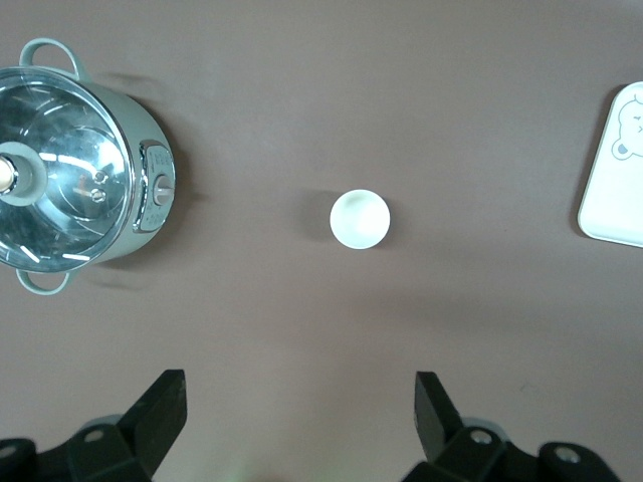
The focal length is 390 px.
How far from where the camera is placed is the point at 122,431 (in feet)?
0.377

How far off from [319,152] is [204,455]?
540mm

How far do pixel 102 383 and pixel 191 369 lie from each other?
15.5 centimetres

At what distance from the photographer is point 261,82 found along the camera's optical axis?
1.829ft

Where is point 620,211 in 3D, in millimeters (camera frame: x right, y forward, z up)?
(431, 563, 50)

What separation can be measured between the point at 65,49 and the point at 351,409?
0.630 m

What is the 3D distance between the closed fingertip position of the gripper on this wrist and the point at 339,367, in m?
0.479

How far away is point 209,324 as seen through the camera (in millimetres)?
621

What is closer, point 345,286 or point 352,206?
point 352,206

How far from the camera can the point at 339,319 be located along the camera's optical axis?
611mm

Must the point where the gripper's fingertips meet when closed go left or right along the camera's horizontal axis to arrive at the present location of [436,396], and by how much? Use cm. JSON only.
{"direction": "right", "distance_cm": 4.8}

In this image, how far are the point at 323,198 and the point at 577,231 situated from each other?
15.02 inches

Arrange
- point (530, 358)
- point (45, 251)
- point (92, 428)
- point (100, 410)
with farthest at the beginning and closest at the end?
point (100, 410) > point (530, 358) > point (45, 251) > point (92, 428)

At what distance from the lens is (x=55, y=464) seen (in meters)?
0.103

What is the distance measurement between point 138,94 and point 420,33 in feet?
1.361

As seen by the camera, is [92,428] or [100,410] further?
[100,410]

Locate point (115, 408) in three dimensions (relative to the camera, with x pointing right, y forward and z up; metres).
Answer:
(-0.353, 0.650, -0.275)

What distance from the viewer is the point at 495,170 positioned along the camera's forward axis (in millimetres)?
565

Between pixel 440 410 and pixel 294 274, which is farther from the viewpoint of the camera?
pixel 294 274

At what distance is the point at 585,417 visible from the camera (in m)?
0.621

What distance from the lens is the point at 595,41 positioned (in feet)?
1.746

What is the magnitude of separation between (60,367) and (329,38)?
2.205 feet

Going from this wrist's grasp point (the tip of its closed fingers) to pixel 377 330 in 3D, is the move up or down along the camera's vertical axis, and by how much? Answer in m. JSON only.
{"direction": "down", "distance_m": 0.072}

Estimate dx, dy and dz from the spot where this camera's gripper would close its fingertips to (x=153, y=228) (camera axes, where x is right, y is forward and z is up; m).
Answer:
(-0.221, 0.359, 0.085)

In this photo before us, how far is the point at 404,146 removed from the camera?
1.852 feet

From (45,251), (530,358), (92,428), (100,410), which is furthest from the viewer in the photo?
(100,410)

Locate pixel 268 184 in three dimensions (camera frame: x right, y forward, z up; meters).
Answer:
(-0.083, 0.581, 0.091)
